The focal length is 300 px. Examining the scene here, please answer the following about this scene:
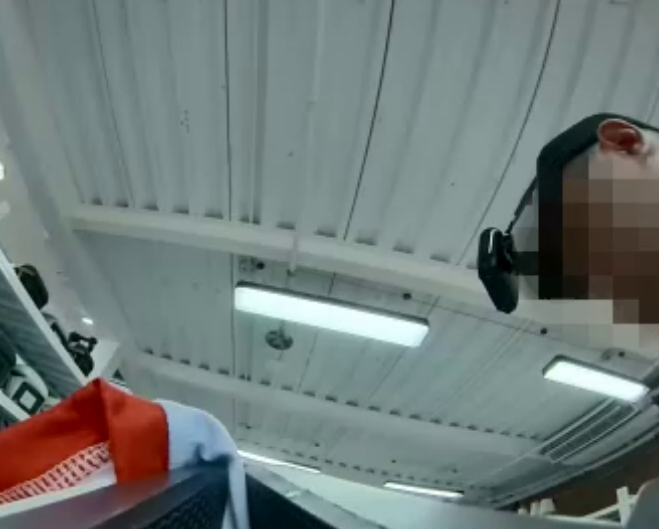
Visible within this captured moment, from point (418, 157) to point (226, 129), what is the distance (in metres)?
1.033

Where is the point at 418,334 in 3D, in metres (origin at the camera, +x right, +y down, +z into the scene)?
(0.550, 0.408, 1.849)

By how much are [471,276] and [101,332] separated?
10.591 ft

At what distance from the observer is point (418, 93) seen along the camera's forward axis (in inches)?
58.06

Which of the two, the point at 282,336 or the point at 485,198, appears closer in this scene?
the point at 485,198

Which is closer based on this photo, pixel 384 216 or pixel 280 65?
pixel 280 65

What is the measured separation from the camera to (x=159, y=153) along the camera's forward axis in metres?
1.655

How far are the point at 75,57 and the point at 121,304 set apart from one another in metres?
2.210

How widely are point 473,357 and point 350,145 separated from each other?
77.85 inches

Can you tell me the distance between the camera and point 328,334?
2525mm

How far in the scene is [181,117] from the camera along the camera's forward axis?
153.6cm

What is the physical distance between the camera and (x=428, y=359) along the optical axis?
260.1 cm

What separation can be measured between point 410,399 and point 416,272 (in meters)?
1.765

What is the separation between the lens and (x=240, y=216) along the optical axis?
1.905 metres

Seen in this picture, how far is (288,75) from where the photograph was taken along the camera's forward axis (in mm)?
1427

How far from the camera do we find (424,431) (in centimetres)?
313.8

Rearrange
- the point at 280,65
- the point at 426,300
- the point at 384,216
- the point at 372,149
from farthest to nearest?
1. the point at 426,300
2. the point at 384,216
3. the point at 372,149
4. the point at 280,65

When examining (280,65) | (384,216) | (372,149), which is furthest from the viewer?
(384,216)

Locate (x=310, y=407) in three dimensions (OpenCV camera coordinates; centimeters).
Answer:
(-15.0, 152.5, 305.7)

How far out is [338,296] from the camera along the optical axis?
2238mm

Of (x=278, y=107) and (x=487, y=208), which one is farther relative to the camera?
(x=487, y=208)

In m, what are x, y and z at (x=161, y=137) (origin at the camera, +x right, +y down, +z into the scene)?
(-0.941, -0.801, 1.597)

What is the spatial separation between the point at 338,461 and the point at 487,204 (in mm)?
4282
